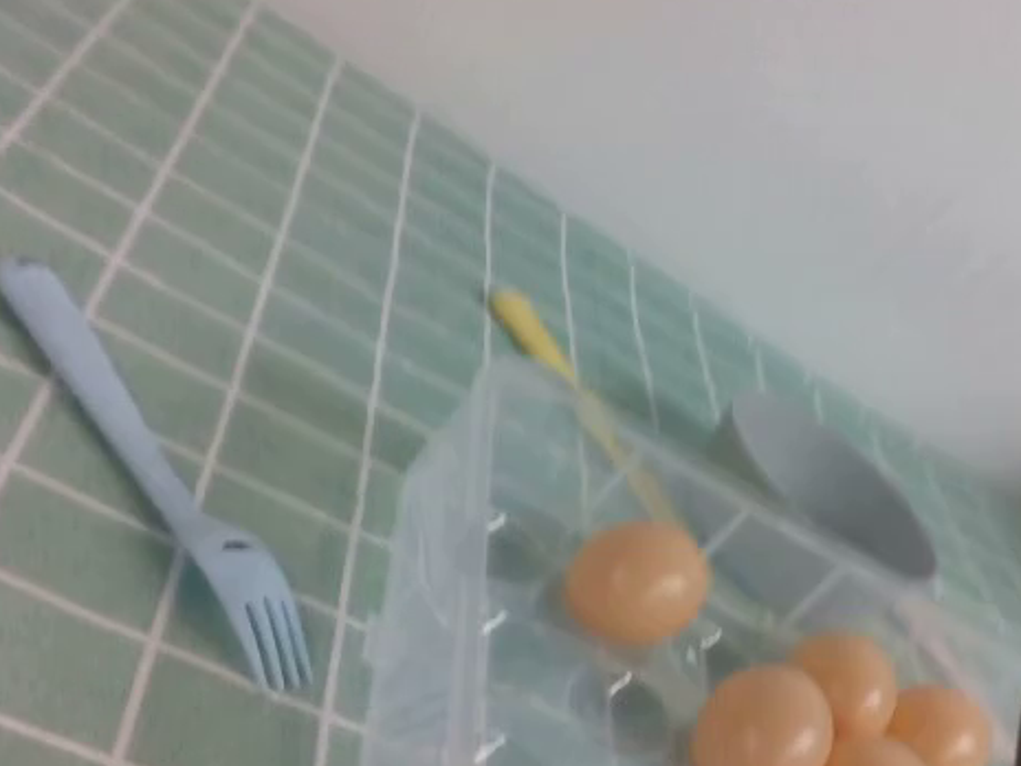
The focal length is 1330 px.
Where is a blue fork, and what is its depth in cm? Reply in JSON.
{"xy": [234, 560], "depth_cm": 34.6}
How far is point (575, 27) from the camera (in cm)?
72.2
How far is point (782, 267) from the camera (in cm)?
82.8
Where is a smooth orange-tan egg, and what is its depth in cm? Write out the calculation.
Position in the image: (639, 577)
Opposite edges: (564, 583), (709, 583)
Span in the image = 709 - 564 = 145 px
Physical span ~ 4.8 cm
Depth = focal length * physical span / span in the image = 1330 * 4.8 / 145 = 44.0 cm
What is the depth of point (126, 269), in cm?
43.1
